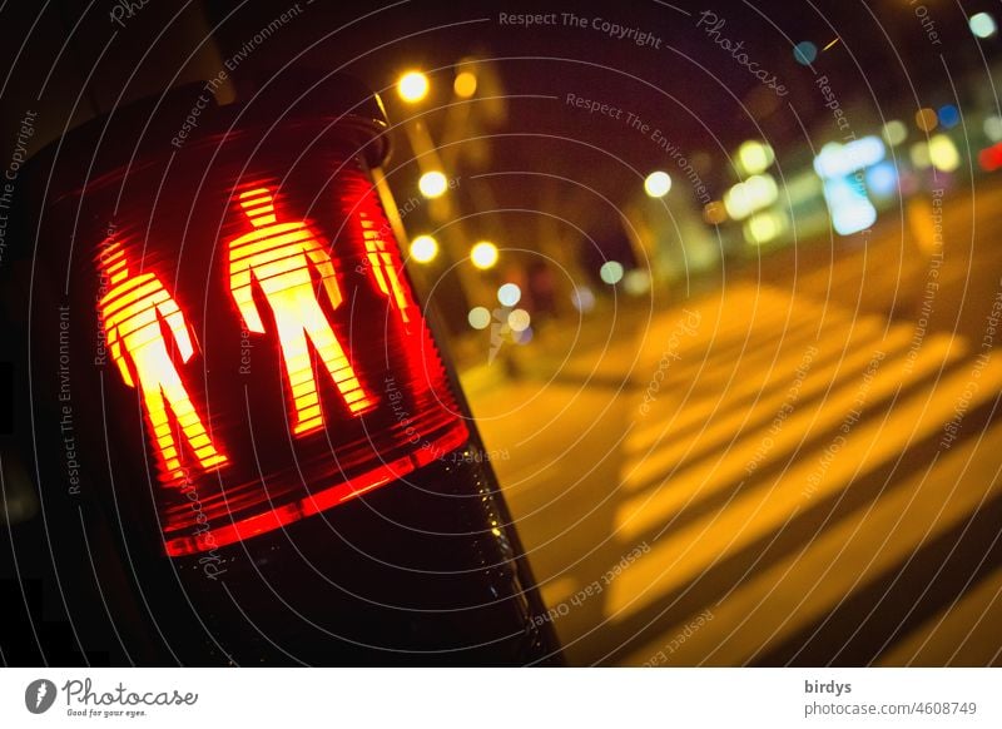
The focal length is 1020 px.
What's the distance from my viewpoint to the pedestrian traffic light at <268, 392>? Tell me briefly.
Answer: It's 19.8 inches away.
What's the distance from my viewpoint to the illuminated red light lens? Tell me briefly.
Answer: It's 19.8 inches away.
What's the distance from my viewpoint to the spot at pixel <896, 196>? Tell me briefly.
Answer: It's 25.6 inches away.
